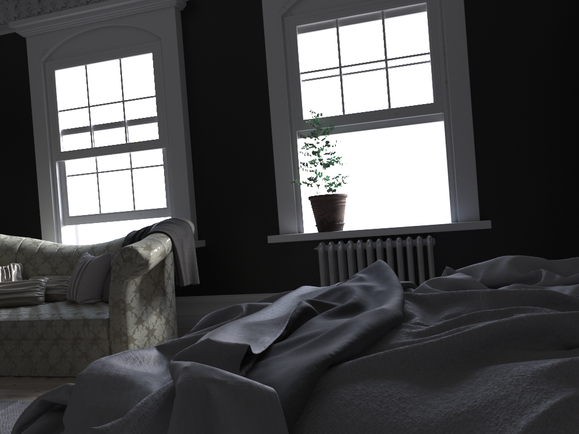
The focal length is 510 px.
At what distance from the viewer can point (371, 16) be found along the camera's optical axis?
15.6 ft

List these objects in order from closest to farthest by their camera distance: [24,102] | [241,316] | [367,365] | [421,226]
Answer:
[367,365] → [241,316] → [421,226] → [24,102]

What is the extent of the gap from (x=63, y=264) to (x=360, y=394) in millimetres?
4651

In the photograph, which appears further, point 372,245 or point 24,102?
point 24,102

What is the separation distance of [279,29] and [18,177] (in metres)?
3.49

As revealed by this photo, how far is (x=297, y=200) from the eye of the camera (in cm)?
496

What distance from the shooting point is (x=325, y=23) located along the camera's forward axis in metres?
4.89

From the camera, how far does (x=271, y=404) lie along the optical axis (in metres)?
0.86

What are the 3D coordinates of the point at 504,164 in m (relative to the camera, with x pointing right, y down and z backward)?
(1.91, -0.47, -4.54)

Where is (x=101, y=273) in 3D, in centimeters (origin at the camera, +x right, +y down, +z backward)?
(-165, 49, -446)

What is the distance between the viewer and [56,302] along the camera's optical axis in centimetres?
465

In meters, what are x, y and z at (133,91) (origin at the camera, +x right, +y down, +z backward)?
(-1.65, -1.34, -5.45)

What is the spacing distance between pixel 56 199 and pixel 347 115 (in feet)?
11.0

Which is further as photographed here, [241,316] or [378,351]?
[241,316]

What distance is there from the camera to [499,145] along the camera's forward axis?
455 cm

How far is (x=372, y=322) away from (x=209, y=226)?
414 centimetres

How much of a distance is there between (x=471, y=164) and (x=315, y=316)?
3305 mm

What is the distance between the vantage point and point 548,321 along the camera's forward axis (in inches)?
48.2

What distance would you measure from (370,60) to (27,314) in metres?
3.69

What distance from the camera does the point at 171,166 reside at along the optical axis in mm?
5274

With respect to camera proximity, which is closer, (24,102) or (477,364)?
(477,364)

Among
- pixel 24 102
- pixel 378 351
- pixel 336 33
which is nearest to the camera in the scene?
pixel 378 351

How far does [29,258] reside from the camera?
16.6ft
